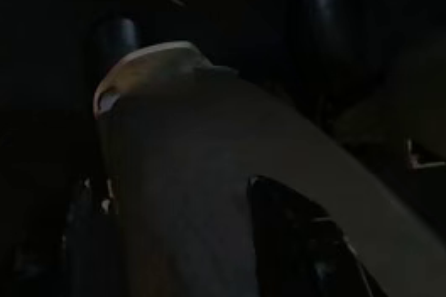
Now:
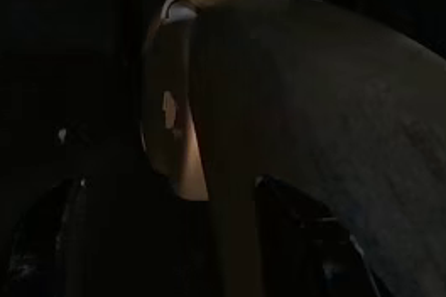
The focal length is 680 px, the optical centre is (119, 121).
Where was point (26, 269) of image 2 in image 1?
on the gripper
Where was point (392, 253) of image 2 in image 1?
on the gripper
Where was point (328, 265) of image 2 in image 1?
on the gripper
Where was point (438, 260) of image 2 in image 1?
on the gripper
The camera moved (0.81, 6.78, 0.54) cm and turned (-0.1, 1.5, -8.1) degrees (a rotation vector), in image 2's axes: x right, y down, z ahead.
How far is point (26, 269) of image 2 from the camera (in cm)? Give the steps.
In image 1: it moves with the camera, so can't triangulate
Depth by eye ≈ 8.5 cm
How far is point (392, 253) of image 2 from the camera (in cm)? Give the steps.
In image 1: it moves with the camera, so can't triangulate
Depth by eye ≈ 11.5 cm
